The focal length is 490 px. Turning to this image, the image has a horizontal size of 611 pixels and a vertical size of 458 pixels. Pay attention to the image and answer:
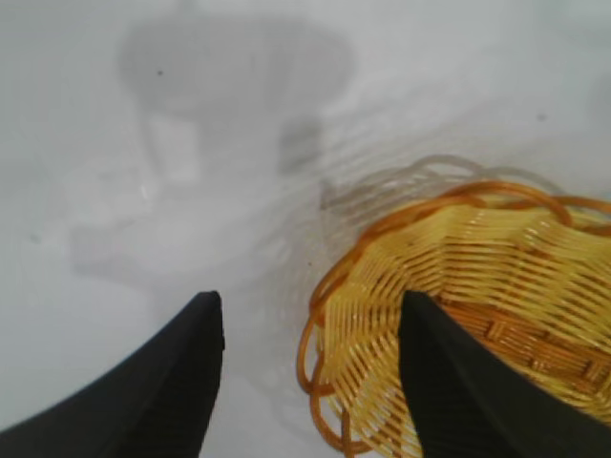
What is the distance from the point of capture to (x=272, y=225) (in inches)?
6.90

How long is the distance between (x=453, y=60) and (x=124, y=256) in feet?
0.45

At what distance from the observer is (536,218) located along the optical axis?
0.16m

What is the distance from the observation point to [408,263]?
0.17 m

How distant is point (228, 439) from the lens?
0.632ft

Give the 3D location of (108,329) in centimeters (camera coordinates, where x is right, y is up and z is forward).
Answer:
(-7.8, -4.4, 19.0)

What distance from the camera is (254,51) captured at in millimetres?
168

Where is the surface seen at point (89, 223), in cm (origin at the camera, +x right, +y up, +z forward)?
(-8.2, -0.3, 18.2)

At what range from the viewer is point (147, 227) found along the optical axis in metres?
0.18

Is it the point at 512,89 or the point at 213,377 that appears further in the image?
the point at 512,89

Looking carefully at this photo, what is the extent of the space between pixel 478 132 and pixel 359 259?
59mm

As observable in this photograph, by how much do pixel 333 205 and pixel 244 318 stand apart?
0.176 feet

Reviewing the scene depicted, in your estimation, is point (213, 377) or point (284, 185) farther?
point (284, 185)

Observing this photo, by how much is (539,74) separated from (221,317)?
0.426 ft

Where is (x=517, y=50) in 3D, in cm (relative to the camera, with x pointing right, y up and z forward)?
(6.8, 5.5, 16.4)

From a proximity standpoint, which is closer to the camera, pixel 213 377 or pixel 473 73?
pixel 213 377

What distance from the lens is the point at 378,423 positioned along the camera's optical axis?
187 millimetres

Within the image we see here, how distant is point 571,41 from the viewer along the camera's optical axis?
0.536 feet

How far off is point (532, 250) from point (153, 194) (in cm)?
13.5

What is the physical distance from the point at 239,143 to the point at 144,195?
0.132ft

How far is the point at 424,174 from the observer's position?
0.558 feet
